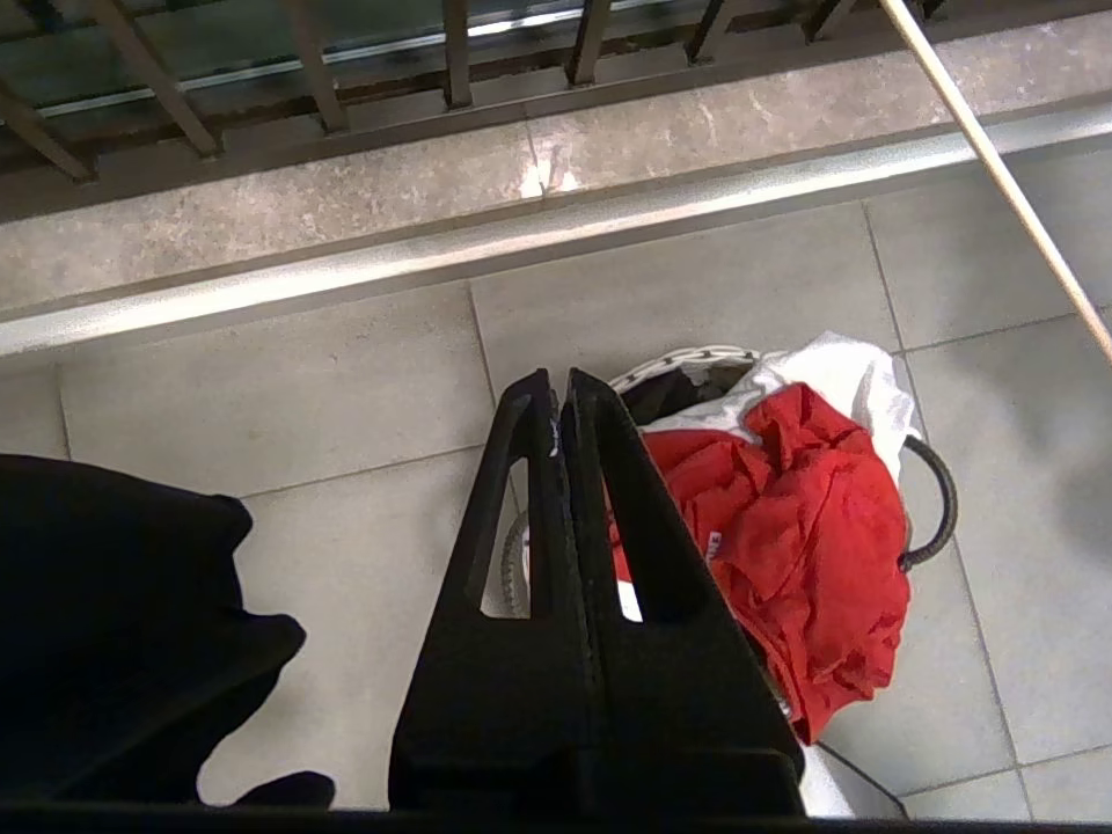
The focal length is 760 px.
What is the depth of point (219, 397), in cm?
107.6
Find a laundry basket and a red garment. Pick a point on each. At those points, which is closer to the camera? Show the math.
Laundry basket: at (718, 357), depth ≈ 77.5 cm
Red garment: at (791, 502), depth ≈ 67.2 cm
Depths: 67.2 < 77.5
Closer to the camera: red garment
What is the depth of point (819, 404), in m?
0.720
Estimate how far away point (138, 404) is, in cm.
107.0
